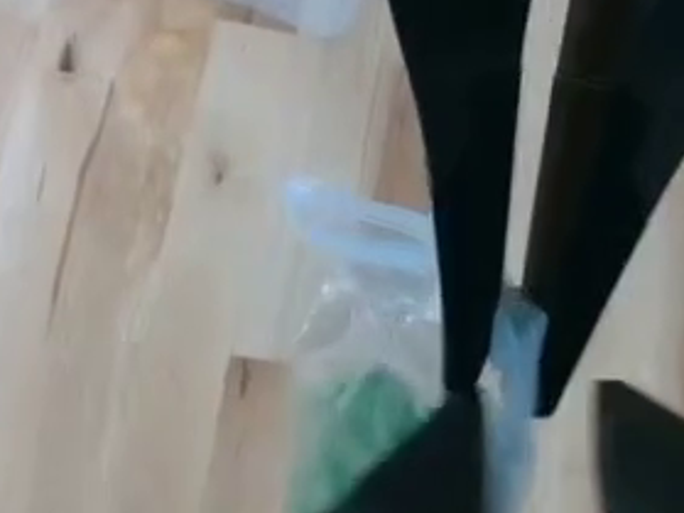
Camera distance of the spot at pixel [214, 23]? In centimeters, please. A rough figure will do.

46 centimeters

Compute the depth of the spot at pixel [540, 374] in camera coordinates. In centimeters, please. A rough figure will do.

12 centimeters

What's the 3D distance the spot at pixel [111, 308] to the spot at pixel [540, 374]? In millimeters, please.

333 millimeters

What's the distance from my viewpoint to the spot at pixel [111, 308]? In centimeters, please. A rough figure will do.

42 centimeters

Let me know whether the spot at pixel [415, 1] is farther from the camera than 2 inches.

yep

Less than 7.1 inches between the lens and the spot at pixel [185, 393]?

nope

